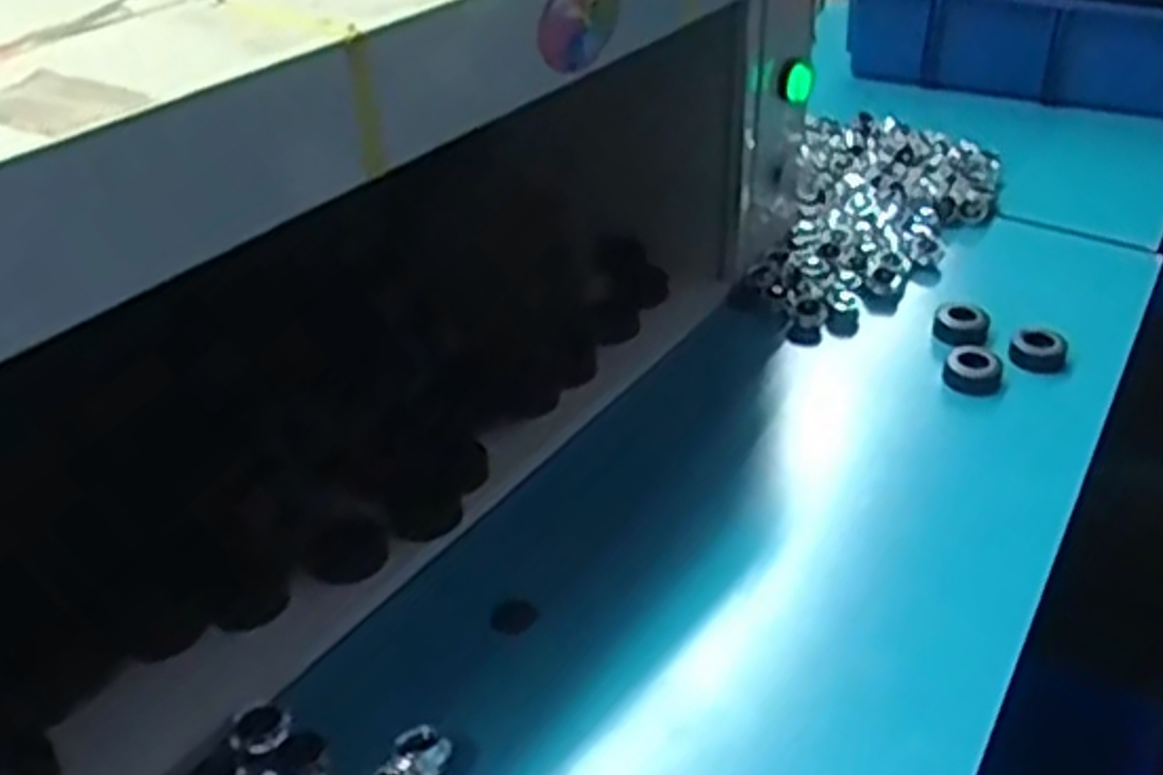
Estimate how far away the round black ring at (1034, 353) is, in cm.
80.6
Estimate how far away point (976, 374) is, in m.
0.78
